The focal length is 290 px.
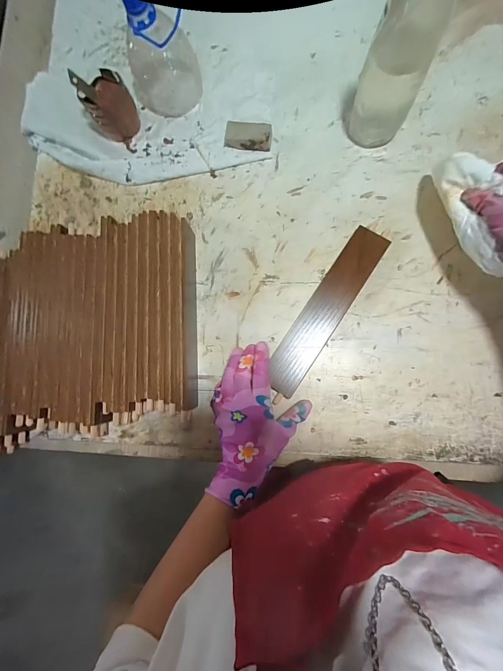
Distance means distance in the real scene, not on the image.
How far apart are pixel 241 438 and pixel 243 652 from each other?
20.5 centimetres

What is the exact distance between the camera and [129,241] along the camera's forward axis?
0.402 m

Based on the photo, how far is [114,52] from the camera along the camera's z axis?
1.641 ft

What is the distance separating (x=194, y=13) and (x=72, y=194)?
37.4 cm

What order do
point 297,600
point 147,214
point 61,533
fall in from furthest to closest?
point 61,533, point 147,214, point 297,600

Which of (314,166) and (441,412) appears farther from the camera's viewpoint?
(314,166)

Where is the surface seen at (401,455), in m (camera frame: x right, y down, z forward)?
(0.195, 0.156, 0.379)

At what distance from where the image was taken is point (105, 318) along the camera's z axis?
389 millimetres

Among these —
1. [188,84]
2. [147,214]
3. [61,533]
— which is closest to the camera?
[147,214]

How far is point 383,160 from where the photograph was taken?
17.18 inches

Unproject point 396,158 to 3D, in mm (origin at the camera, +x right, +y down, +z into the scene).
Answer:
(216, -265, 434)

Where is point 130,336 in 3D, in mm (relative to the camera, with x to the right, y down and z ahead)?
(-159, 1, 383)

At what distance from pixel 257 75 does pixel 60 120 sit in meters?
0.333

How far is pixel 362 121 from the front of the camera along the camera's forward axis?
402mm

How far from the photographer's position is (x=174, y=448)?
0.412 metres

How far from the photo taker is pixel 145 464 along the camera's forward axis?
4.614 feet

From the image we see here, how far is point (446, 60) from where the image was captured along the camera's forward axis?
44.7cm

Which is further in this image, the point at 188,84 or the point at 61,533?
the point at 61,533

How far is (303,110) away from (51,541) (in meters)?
2.033

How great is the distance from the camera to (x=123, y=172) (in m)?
0.455

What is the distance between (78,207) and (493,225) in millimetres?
571

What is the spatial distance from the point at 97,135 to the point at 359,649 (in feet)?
2.192

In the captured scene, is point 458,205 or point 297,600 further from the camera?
point 458,205
